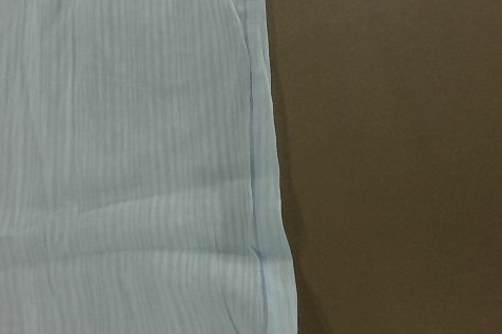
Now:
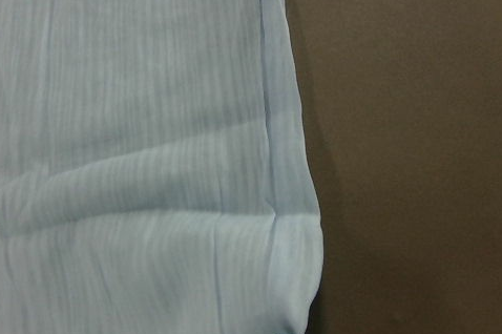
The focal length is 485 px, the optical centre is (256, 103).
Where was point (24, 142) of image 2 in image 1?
[56, 182]
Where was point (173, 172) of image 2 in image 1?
[178, 218]
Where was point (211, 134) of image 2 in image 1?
[208, 189]
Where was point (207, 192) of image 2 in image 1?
[204, 236]
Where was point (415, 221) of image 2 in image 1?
[358, 269]
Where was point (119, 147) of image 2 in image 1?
[134, 193]
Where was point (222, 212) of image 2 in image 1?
[215, 253]
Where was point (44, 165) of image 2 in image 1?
[74, 203]
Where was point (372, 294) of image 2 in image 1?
[322, 321]
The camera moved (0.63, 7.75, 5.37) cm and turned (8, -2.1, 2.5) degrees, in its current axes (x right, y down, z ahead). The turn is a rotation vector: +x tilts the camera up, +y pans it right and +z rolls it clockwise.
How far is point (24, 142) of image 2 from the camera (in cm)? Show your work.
Same point in image 1: (56, 182)
Lens distortion: small
Without the rotation = (56, 182) rotated by (-8, 2.1, -2.5) degrees = (75, 260)
Shift in y = 260 − 142 = 118 px
Pixels from centre = 260 − 103 = 157 px
Depth = (focal length × move down − pixels from centre × move ahead) ÷ shift = (485 × 7.75 − 157 × 5.37) ÷ 118 = (3758.75 − 843.09) ÷ 118 = 2915.66 ÷ 118 = 24.7 cm
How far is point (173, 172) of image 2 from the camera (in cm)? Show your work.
Same point in image 1: (178, 218)
Lens distortion: small
Without the rotation = (178, 218) rotated by (-8, 2.1, -2.5) degrees = (200, 295)
Shift in y = 295 − 172 = 123 px
Pixels from centre = 295 − 103 = 192 px
Depth = (focal length × move down − pixels from centre × move ahead) ÷ shift = (485 × 7.75 − 192 × 5.37) ÷ 123 = (3758.75 − 1031.04) ÷ 123 = 2727.71 ÷ 123 = 22.2 cm
